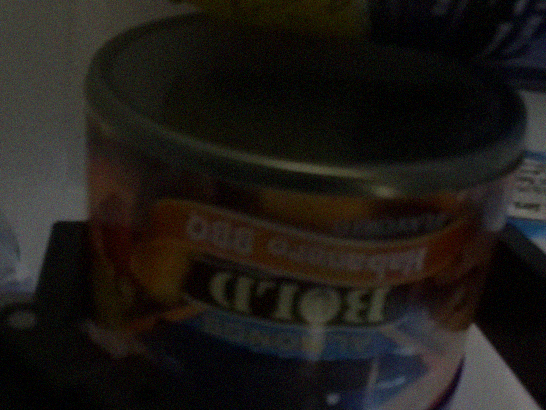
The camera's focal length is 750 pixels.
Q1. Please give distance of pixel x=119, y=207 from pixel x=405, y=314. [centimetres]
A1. 4.9 centimetres.

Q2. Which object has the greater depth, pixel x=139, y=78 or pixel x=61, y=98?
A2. Pixel x=61, y=98.

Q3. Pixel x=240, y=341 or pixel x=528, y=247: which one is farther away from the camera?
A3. Pixel x=528, y=247.

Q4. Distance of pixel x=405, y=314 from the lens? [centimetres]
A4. 12.6 centimetres.

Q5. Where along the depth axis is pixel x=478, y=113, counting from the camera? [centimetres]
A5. 13.0 centimetres.

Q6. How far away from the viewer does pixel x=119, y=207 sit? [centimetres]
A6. 12.0 centimetres.

